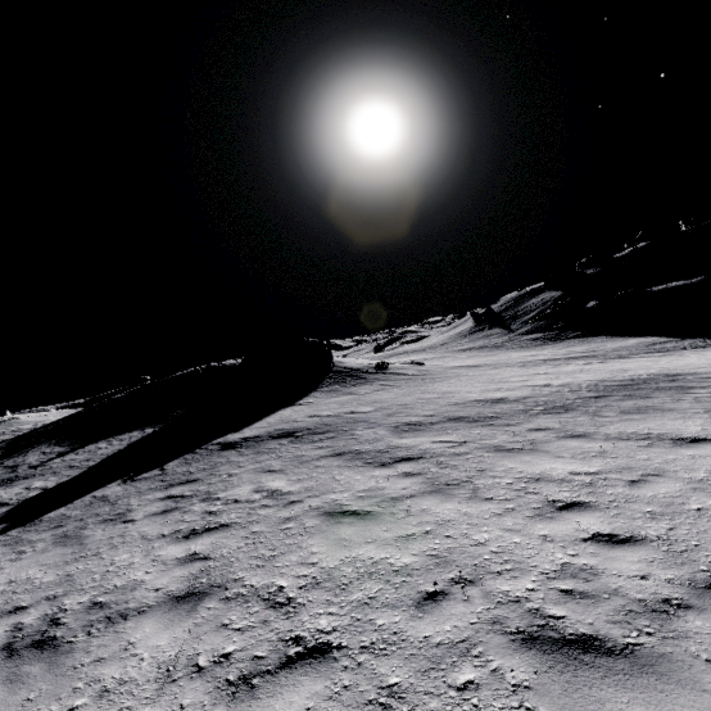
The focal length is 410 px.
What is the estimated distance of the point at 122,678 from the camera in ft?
13.0

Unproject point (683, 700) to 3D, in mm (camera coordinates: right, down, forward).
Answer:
(2233, 2354, 2624)

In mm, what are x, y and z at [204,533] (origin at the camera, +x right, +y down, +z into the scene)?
(-2607, 3130, 7191)

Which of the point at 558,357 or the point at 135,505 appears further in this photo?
the point at 558,357

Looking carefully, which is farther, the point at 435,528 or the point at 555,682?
the point at 435,528

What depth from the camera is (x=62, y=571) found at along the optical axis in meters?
6.82

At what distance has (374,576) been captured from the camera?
4778mm

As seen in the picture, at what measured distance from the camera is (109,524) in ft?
28.8

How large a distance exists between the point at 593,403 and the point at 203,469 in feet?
39.0

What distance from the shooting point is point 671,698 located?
265cm

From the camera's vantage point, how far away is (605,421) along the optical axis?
399 inches

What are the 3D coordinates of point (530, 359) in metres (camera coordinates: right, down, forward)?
(14.36, 0.51, 32.87)

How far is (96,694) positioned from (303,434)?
1035cm

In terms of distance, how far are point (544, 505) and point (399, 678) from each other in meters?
3.61

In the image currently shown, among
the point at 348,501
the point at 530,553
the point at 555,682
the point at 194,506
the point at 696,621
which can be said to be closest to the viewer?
the point at 555,682

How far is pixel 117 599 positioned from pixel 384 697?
4191 mm

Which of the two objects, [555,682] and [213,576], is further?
[213,576]

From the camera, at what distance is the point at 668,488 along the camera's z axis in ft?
19.0

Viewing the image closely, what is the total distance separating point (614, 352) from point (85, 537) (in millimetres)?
34877

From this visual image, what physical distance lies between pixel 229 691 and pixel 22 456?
22.8m

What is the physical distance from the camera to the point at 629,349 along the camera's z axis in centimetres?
3179

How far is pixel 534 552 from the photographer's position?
468cm

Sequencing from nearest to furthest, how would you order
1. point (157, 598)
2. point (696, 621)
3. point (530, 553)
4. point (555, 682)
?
point (555, 682), point (696, 621), point (530, 553), point (157, 598)
